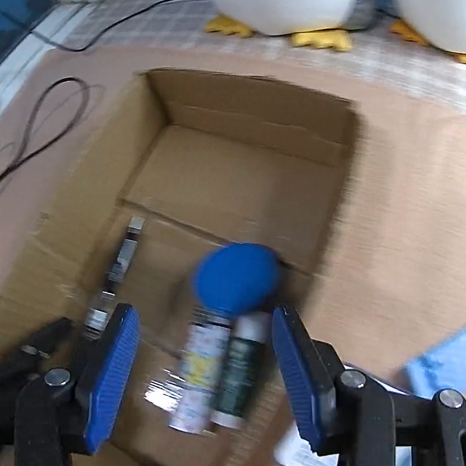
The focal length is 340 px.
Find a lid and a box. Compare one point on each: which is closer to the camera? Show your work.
Lid: at (231, 283), depth ≈ 19.9 cm
Box: at (219, 161), depth ≈ 25.9 cm
Compare the depths: 19.9 < 25.9
Answer: lid
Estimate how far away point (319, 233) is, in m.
0.214
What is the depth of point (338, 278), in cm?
20.6
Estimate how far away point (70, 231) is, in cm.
23.4
